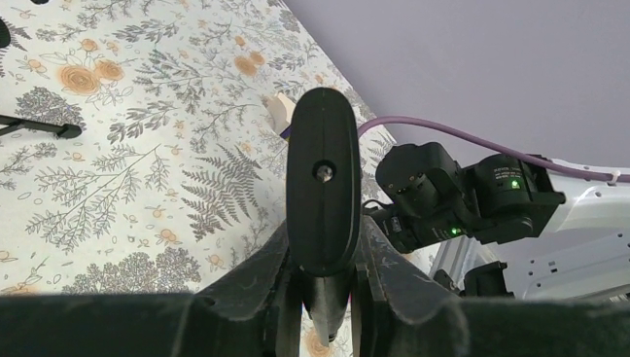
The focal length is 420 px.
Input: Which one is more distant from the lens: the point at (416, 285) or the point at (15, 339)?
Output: The point at (416, 285)
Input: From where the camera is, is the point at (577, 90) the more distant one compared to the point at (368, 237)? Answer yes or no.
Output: Yes
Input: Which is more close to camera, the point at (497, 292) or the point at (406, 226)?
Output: The point at (406, 226)
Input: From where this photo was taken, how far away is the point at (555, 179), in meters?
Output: 0.391 m
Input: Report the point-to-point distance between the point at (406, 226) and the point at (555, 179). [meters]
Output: 0.154 m
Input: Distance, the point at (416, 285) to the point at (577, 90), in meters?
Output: 0.782 m
